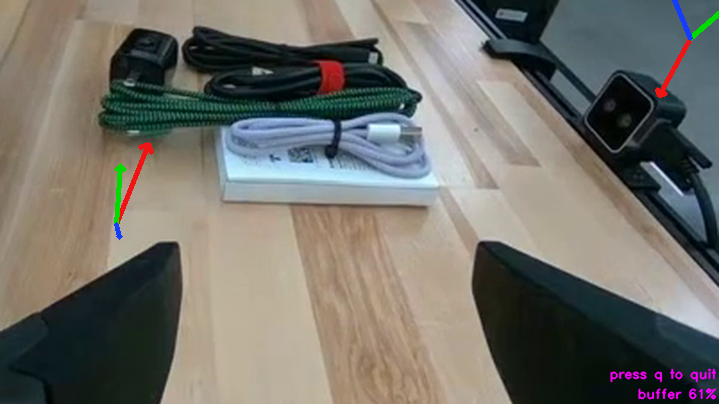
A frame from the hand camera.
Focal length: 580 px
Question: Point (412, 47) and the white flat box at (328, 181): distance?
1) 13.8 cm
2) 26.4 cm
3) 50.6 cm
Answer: 2

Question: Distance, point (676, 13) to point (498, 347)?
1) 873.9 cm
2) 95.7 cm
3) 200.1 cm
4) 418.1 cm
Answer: 4

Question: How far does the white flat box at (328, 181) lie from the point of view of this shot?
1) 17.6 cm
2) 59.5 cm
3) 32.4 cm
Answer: 3

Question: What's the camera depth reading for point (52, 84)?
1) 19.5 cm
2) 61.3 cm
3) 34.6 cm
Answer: 3

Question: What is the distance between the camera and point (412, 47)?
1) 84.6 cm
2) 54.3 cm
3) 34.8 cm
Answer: 2

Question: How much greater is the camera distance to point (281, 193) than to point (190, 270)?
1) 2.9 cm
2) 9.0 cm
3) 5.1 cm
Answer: 3

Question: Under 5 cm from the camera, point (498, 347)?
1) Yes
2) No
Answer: 2

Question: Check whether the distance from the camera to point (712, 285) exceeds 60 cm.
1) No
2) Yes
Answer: 1

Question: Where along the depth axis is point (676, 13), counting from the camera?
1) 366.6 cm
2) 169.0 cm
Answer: 1

